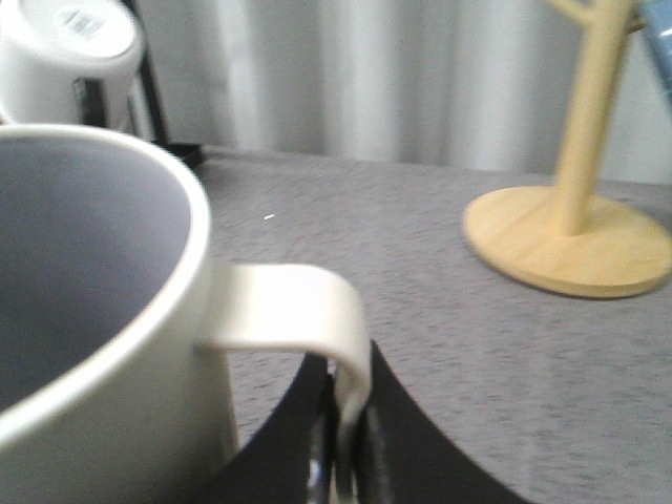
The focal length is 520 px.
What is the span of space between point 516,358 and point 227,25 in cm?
39.8

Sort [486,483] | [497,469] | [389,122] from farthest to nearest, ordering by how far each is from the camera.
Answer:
[389,122], [497,469], [486,483]

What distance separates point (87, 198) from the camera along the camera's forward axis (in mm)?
100

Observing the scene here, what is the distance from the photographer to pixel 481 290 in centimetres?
30.8

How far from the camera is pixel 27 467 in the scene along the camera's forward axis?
5.2 centimetres

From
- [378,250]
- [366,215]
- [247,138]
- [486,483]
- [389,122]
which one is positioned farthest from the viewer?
[247,138]

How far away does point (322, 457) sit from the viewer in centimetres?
7.1

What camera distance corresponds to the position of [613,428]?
218 mm

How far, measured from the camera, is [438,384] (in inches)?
9.53

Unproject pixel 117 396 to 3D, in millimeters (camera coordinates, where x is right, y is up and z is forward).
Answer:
(-24, -18, 59)

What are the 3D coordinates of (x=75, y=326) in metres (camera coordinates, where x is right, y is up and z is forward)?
(-0.058, -0.019, 0.117)

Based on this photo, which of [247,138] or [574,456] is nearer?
[574,456]

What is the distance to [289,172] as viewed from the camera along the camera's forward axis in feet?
1.580

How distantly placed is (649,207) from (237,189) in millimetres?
329

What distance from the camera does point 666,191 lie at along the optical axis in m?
0.424

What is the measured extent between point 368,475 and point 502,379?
0.191 metres

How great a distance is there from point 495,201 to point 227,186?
225mm

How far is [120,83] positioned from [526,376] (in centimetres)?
30.8

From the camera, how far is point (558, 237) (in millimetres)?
335

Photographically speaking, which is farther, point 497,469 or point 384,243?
point 384,243

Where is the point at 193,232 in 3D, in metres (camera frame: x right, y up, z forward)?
(-0.020, 0.001, 0.073)

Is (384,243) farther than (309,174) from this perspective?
No

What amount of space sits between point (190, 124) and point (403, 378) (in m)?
0.411
